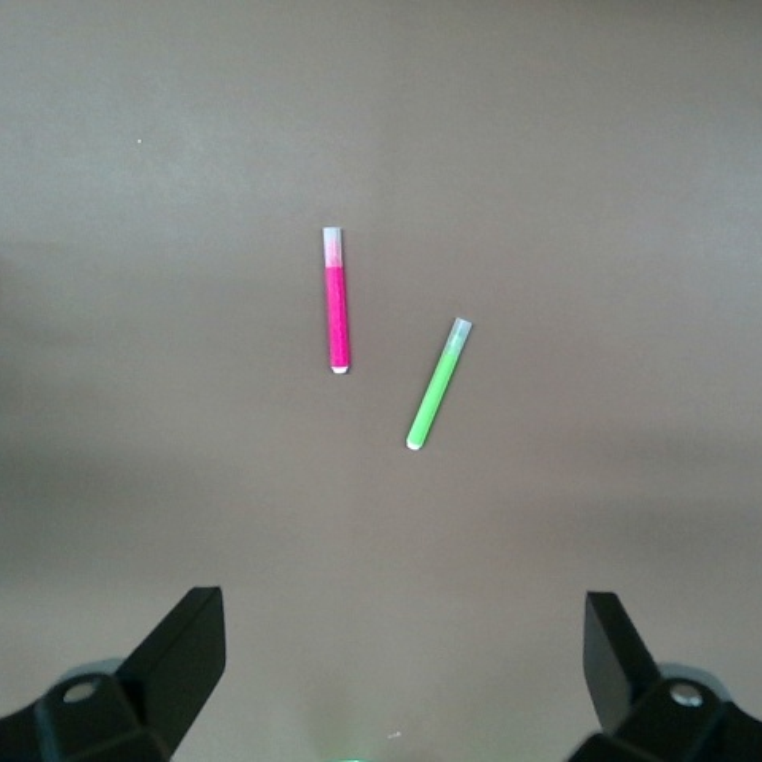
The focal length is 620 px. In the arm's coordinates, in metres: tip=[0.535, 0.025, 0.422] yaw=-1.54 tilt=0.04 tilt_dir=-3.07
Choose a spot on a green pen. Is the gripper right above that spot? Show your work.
Green pen: at (459, 332)
Spot straight below the gripper: (435, 379)
Gap right in the picture ≈ 0.022 m
Gap up in the picture ≈ 0.044 m
Picture right, in the arm's axes = (cos(yaw), sin(yaw)) = (cos(-1.54), sin(-1.54)) = (0.031, -1.000)
Picture up, in the arm's axes = (-sin(yaw), cos(yaw)) = (1.000, 0.031)
Move = gap right · picture right + gap up · picture up = 0.022 · (0.031, -1.000) + 0.044 · (1.000, 0.031) = (0.045, -0.021) m
Goal = tip + move = (0.535, 0.025) + (0.045, -0.021) = (0.580, 0.004) m
Length of the move = √(0.045² + (-0.021)²) = 0.050 m
Lined up (within 0.02 m)? 0.050 ≥ 0.02, so no
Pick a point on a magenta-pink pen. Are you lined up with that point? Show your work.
Magenta-pink pen: at (332, 234)
Spot straight below the gripper: (435, 379)
Gap right in the picture ≈ -0.092 m
Gap up in the picture ≈ 0.134 m
Picture right, in the arm's axes = (cos(yaw), sin(yaw)) = (cos(-1.54), sin(-1.54)) = (0.031, -1.000)
Picture up, in the arm's axes = (-sin(yaw), cos(yaw)) = (1.000, 0.031)
Move = gap right · picture right + gap up · picture up = -0.092 · (0.031, -1.000) + 0.134 · (1.000, 0.031) = (0.131, 0.096) m
Goal = tip + move = (0.535, 0.025) + (0.131, 0.096) = (0.666, 0.121) m
Length of the move = √(0.131² + 0.096²) = 0.162 m
Lined up (within 0.02 m)? 0.162 ≥ 0.02, so no
